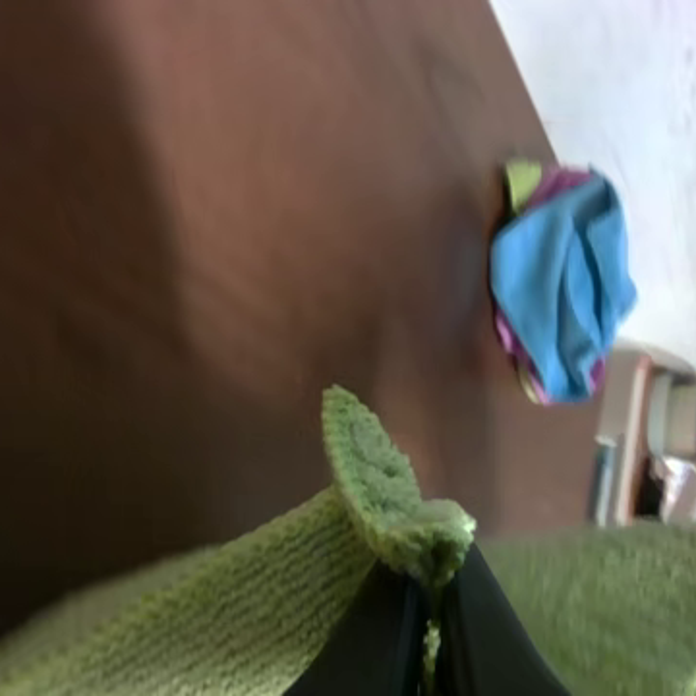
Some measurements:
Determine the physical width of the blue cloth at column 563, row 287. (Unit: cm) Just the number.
10.9
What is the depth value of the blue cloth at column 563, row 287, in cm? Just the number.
50.2
